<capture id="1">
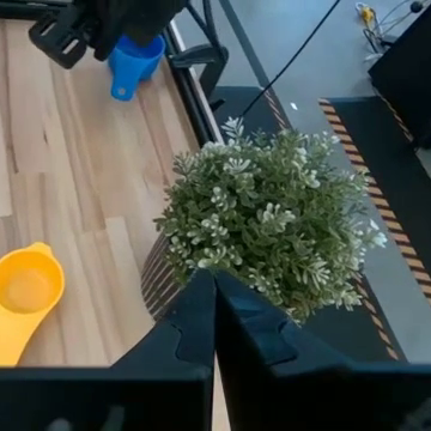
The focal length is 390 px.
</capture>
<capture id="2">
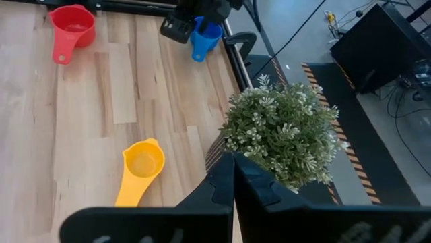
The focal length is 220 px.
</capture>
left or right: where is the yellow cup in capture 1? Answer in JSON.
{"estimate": "left"}

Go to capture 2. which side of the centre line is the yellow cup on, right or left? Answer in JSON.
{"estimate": "left"}

